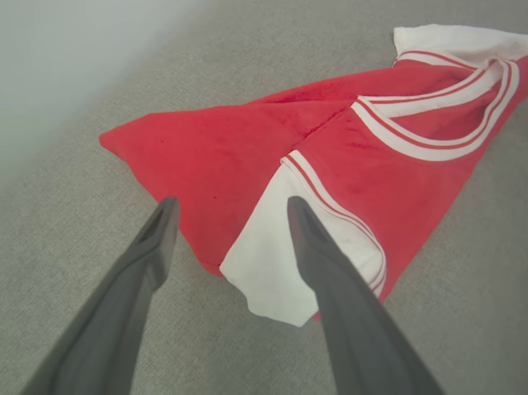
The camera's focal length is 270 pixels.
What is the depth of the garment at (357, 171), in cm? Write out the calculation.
Actual size: about 19.1 cm
Opposite edges: (326, 80), (396, 280)
Apparent size = sqrt((396 - 326)^2 + (280 - 80)^2) = 212 px
Distance from the camera = focal length * actual size / apparent size = 270 * 19.1 / 212 = 24.3 cm
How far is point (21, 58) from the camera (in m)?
0.354
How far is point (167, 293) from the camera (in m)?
0.220
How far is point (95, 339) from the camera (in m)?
0.056
